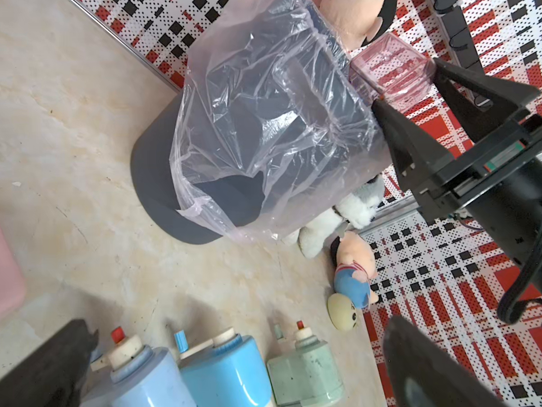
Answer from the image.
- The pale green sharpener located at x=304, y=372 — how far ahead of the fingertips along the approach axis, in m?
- roughly 0.177 m
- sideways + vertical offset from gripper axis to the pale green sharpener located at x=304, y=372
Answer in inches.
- right 3.6 in / down 12.7 in
